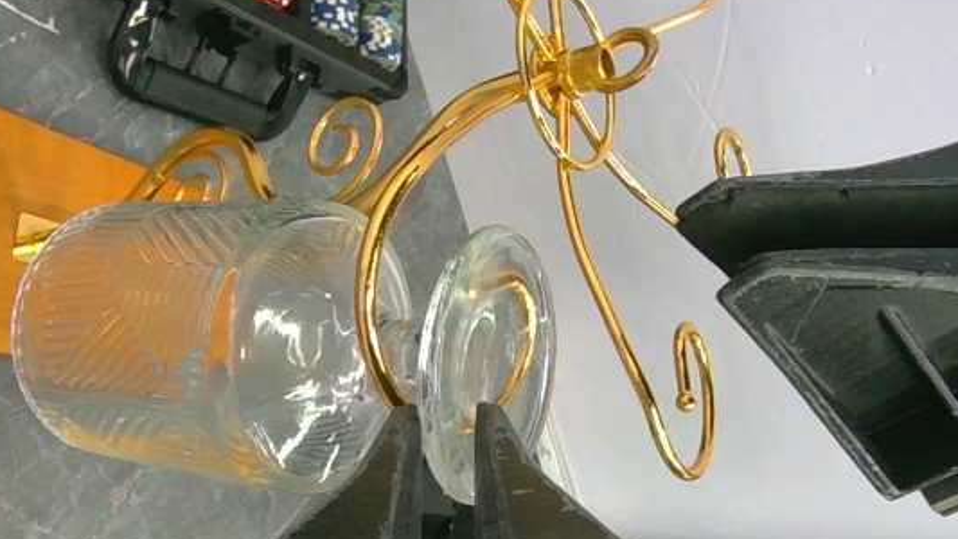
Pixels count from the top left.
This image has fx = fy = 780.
Is the target, the rack at (x=588, y=65), left or right of where the fingers are?
1. right 2. left

1. right

After a 19 centimetres push forward along its pointing axis, is the end effector still shy of the rack at (x=588, y=65)?
1. No 2. Yes

1. No

